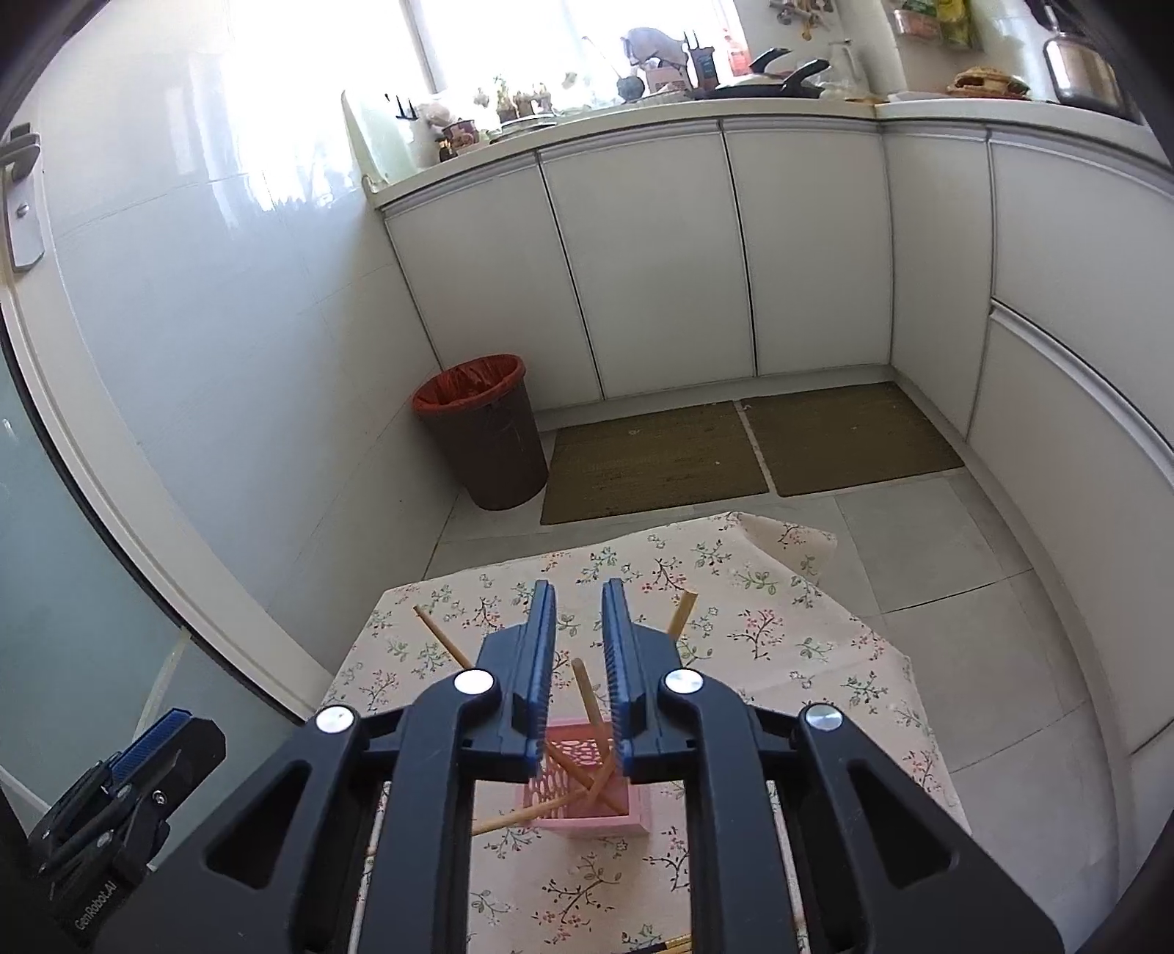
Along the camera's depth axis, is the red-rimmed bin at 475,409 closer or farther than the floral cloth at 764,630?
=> farther
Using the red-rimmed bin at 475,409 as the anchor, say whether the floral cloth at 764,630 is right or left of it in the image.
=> right
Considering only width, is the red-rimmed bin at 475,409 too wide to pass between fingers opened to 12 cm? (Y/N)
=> Y
